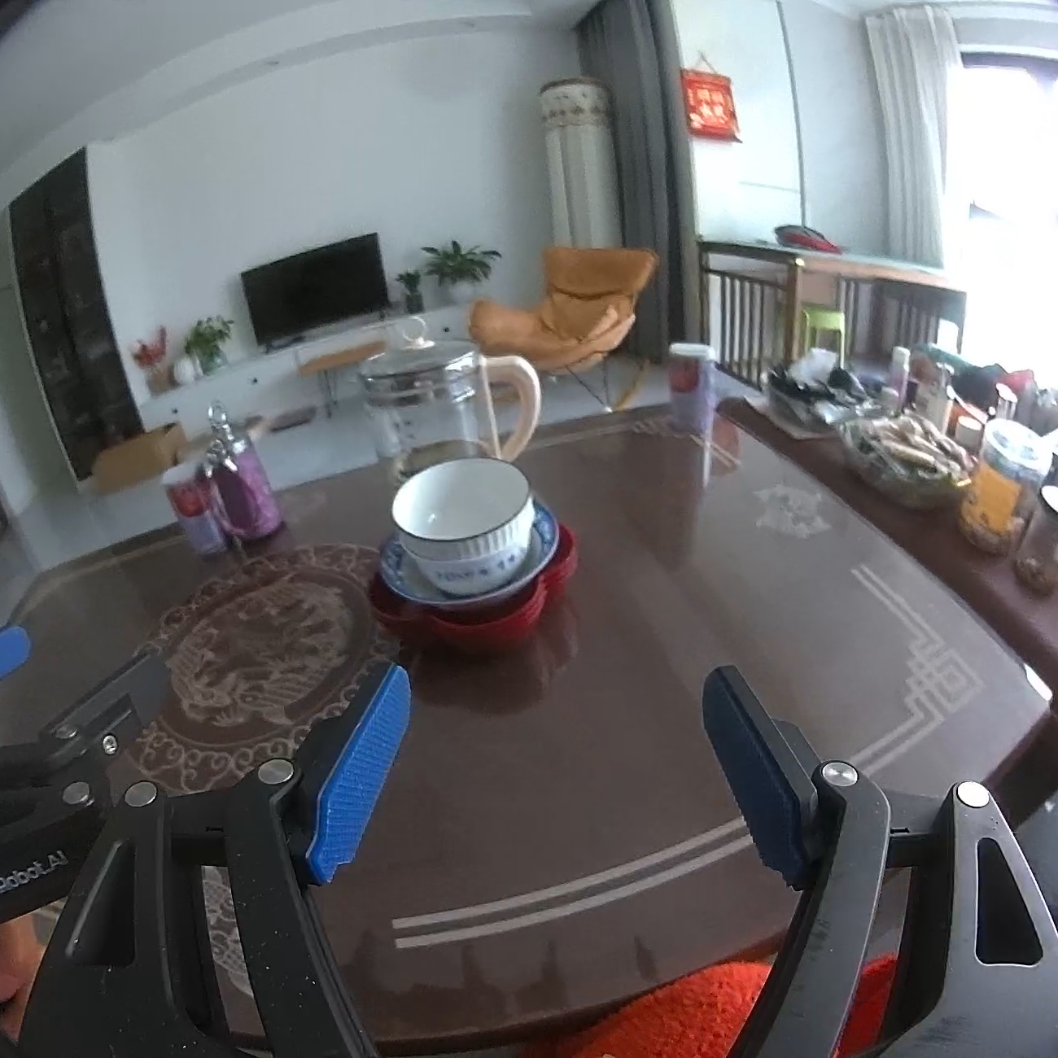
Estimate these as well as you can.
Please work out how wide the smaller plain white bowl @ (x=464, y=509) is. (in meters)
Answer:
About 0.114 meters.
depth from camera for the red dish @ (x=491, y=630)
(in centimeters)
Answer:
About 35.9 centimeters.
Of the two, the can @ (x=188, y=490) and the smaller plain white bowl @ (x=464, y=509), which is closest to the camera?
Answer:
The smaller plain white bowl.
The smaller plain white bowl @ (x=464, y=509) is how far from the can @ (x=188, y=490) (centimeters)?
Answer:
About 40.3 centimeters.
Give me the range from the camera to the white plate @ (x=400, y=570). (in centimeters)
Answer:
About 40.8 centimeters.
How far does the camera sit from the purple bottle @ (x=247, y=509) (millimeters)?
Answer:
About 552 millimeters.
